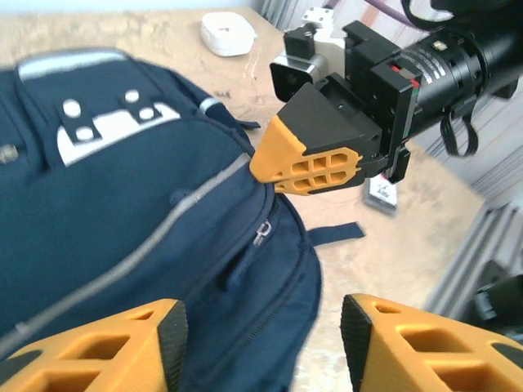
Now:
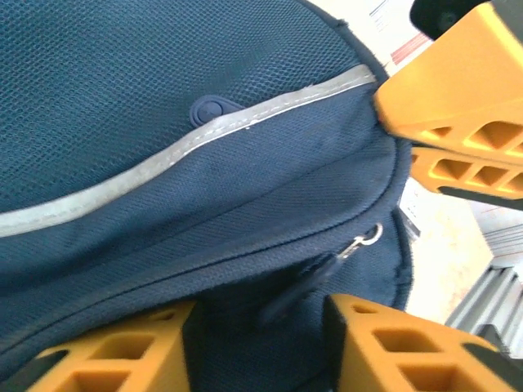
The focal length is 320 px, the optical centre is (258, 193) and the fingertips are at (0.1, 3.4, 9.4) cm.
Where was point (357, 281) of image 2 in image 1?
[273, 257]
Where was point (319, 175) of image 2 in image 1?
[234, 211]
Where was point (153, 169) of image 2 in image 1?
[159, 233]
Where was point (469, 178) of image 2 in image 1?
[314, 184]
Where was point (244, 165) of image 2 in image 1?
[200, 218]
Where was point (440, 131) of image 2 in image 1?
[279, 174]
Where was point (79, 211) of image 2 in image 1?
[129, 268]
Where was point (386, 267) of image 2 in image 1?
[289, 245]
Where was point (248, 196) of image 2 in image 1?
[205, 231]
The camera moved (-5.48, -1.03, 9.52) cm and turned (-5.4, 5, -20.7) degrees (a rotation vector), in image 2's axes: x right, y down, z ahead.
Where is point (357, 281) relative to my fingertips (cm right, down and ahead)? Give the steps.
In image 1: (273, 257)
Lens distortion: small
With the camera's turn undone = (273, 257) rotated by (5.4, -5, 20.7) degrees = (228, 223)
Disparity in x = 228 - 357 = -129 px
Pixels from centre = 228 - 258 = -30 px
Depth = (focal length × move right - pixels from centre × move ahead) / disparity = (320 × (-5.48) - (-30) × 9.52) / (-129) = (-1753.6 - (-285.6)) / (-129) = -1468 / (-129) = 11.4 cm
Right of the camera = (x - centre x) × depth / focal length = (357 - 258) × 11.4 / 320 = 3.5 cm
Down from the camera = (y - centre y) × depth / focal length = (281 - 193) × 11.4 / 320 = 3.1 cm
From the fingertips = (right, down, depth) - fingertips = (3.5, 3.1, 11.4) - (0.1, 3.4, 9.4) = (3.4, -0.3, 2.0) cm
Would closing now pinch that exact spot? no
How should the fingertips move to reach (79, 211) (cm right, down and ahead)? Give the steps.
In image 1: (129, 268)
Lens distortion: small
With the camera's turn undone = (129, 268) rotated by (5.4, -5, 20.7) degrees = (84, 183)
Disparity in y = 183 - 211 = -28 px
Pixels from centre = 183 - 193 = -10 px
Depth = (focal length × move down - pixels from centre × move ahead) / disparity = (320 × (-1.03) - (-10) × 9.52) / (-28) = (-329.6 - (-95.2)) / (-28) = -234.4 / (-28) = 8.4 cm
Right of the camera = (x - centre x) × depth / focal length = (79 - 258) × 8.4 / 320 = -4.7 cm
Down from the camera = (y - centre y) × depth / focal length = (211 - 193) × 8.4 / 320 = 0.5 cm
From the fingertips = (right, down, depth) - fingertips = (-4.7, 0.5, 8.4) - (0.1, 3.4, 9.4) = (-4.8, -2.9, -1.0) cm
Would closing now pinch that exact spot? no
